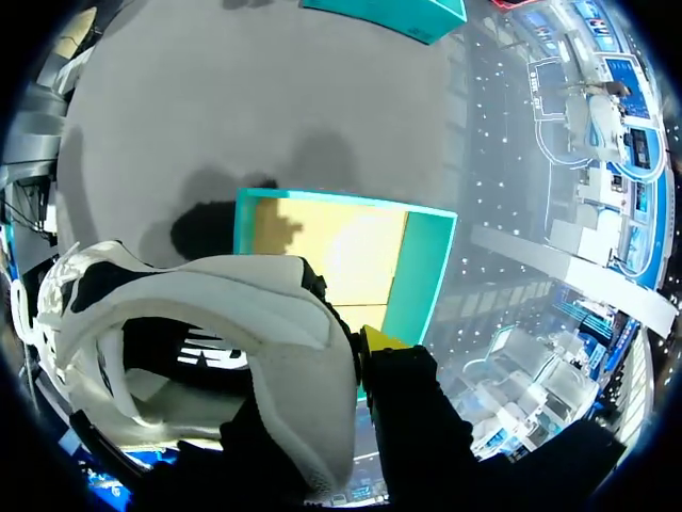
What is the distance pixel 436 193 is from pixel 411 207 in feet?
0.682

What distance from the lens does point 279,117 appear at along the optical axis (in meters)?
0.328

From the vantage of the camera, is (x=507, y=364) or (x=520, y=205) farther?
(x=507, y=364)

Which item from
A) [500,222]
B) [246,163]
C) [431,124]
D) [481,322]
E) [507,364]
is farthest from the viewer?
[507,364]

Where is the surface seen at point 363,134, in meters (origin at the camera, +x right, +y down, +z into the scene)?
(0.033, -0.202, 0.375)

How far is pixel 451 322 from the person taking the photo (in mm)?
580

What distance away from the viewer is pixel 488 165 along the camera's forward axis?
474 mm

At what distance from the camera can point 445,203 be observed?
46.3 cm

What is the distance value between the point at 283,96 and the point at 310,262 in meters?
0.304

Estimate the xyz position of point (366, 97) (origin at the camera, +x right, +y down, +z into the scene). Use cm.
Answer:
(3.7, -27.7, 35.5)

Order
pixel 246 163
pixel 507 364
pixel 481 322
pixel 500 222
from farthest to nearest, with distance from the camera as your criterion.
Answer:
pixel 507 364 > pixel 481 322 > pixel 500 222 > pixel 246 163

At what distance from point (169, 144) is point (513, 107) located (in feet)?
2.890

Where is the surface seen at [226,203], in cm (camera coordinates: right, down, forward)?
(-20.3, -7.3, 34.1)

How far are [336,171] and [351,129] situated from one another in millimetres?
83

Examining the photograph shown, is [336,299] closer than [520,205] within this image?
Yes

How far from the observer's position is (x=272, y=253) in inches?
14.96

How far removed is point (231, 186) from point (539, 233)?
97.8 cm

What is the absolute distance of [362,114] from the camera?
0.363 m

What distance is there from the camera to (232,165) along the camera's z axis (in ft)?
1.076

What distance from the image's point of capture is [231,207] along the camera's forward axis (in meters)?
0.346

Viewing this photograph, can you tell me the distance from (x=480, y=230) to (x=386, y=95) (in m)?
0.401

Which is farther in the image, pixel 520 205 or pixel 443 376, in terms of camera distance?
pixel 443 376

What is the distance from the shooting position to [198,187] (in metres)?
0.319
